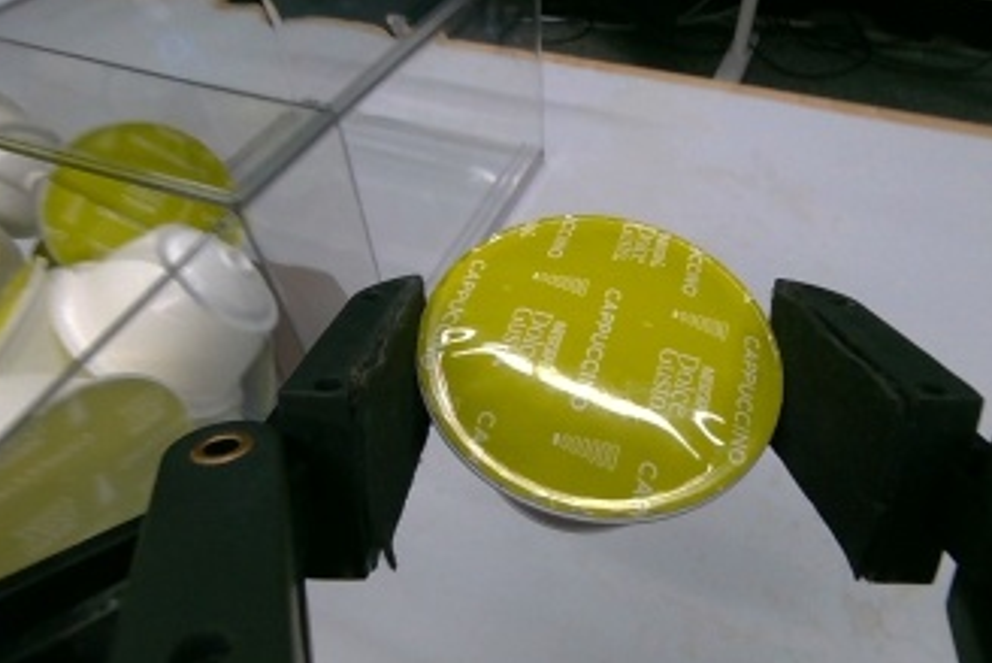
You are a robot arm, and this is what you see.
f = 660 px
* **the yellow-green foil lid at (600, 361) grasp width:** 4.7 centimeters
